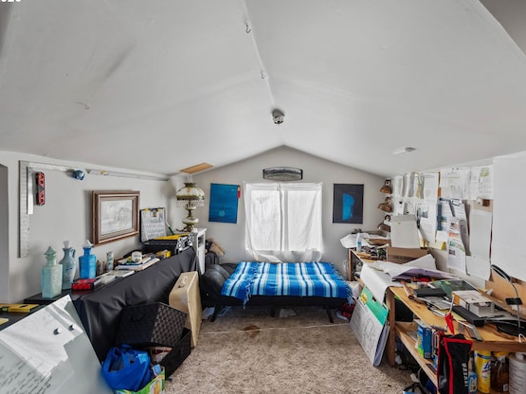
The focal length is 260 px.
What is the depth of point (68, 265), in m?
1.822
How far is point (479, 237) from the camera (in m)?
1.979
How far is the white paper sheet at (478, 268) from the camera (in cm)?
200.6
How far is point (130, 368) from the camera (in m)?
1.655
